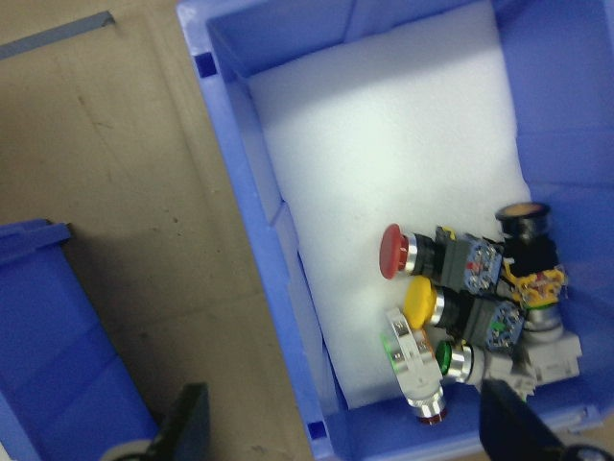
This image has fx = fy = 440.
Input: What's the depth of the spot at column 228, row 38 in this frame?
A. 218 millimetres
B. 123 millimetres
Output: A
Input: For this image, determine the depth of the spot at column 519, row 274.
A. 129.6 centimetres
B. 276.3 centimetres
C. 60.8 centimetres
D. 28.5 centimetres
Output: D
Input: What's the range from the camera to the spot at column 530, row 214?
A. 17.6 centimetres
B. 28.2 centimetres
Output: B
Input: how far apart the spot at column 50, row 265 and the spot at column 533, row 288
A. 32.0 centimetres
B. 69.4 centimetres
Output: A
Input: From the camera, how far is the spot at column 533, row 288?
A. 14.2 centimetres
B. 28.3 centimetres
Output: B
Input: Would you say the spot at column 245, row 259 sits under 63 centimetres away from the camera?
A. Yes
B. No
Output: A
